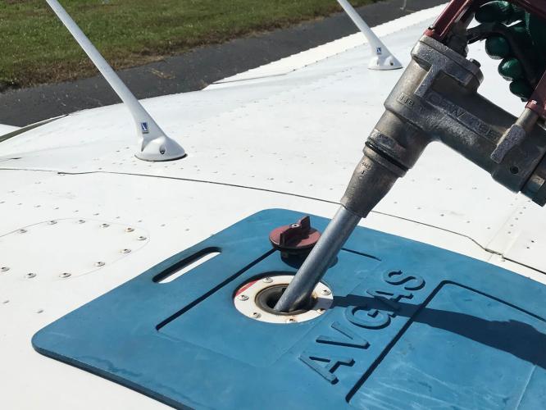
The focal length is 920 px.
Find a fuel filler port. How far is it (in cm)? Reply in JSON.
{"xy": [269, 295], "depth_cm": 108.8}
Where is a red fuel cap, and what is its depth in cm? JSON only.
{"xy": [294, 237], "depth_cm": 113.6}
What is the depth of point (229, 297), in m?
1.07
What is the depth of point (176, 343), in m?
0.99
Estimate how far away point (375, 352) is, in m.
0.98
